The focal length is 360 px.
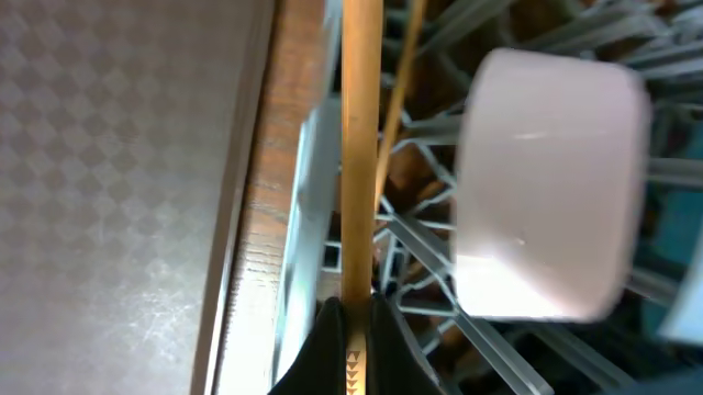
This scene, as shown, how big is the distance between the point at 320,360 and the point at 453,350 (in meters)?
0.208

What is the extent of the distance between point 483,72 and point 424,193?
0.324 feet

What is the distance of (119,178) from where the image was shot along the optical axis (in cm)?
20.3

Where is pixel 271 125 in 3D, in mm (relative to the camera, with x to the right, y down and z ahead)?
(-45, -41, 210)

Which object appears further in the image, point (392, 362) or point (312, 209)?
point (312, 209)

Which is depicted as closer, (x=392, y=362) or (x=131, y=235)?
(x=392, y=362)

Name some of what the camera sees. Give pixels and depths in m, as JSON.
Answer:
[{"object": "wooden chopstick", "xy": [359, 165], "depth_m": 0.080}]

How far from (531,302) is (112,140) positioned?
22.3cm

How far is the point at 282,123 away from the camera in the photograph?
0.690ft

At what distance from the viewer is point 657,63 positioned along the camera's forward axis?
177 mm

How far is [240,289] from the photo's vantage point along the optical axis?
221mm

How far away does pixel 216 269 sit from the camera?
21.7 centimetres

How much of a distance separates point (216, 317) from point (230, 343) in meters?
0.020

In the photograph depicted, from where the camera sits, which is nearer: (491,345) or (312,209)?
(312,209)

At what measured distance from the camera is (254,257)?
21.9cm

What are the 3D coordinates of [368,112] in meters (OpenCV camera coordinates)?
(0.004, -0.018, 0.076)

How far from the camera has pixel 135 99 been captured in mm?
198

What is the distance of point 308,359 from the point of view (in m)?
0.062
